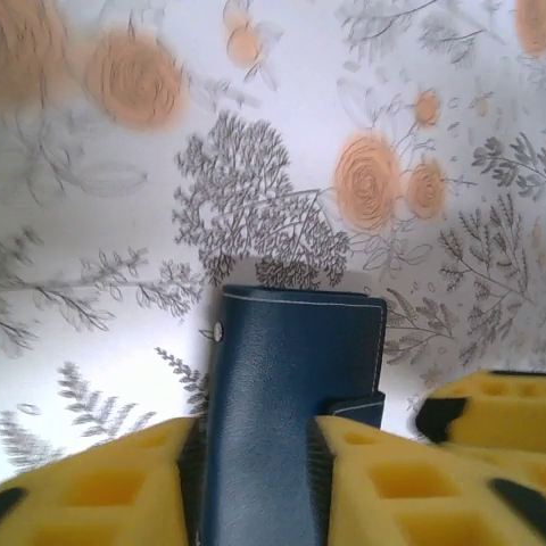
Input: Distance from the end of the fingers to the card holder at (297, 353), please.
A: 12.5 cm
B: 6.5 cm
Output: B
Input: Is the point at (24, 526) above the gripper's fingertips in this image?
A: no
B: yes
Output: A
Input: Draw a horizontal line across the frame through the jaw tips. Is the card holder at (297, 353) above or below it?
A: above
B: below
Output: A
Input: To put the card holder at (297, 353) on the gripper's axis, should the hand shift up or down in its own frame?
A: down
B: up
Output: A
